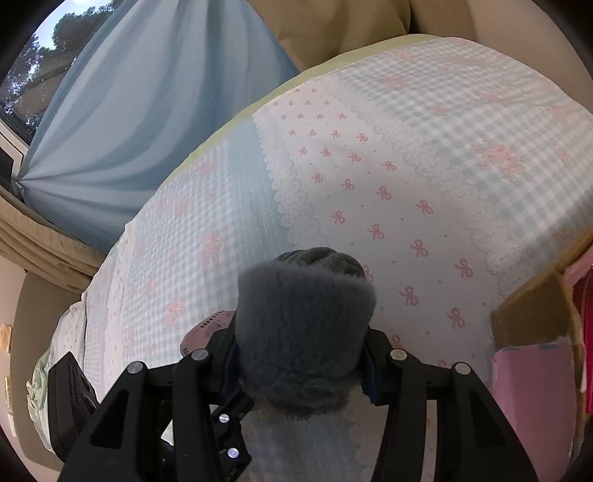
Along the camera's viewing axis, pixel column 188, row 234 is 0.334 meters out.
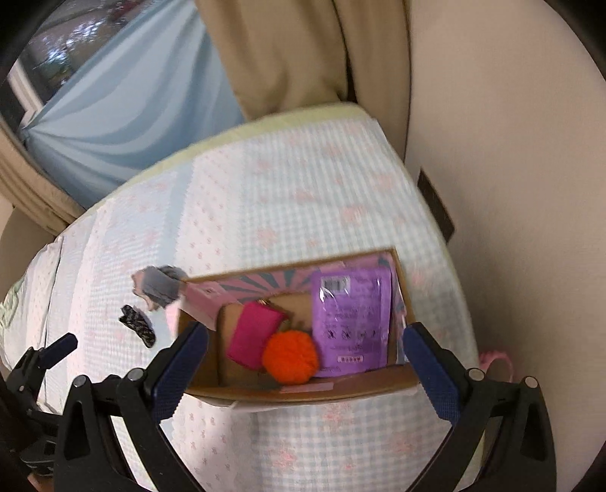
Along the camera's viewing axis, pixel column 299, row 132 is 0.568 meters out.
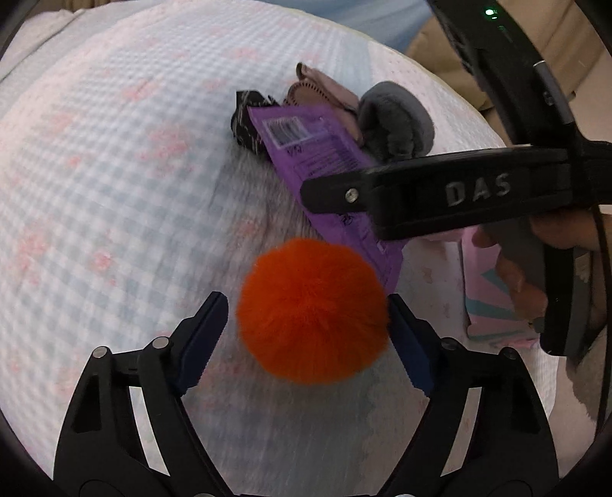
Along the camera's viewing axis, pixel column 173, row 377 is 0.054 meters out.
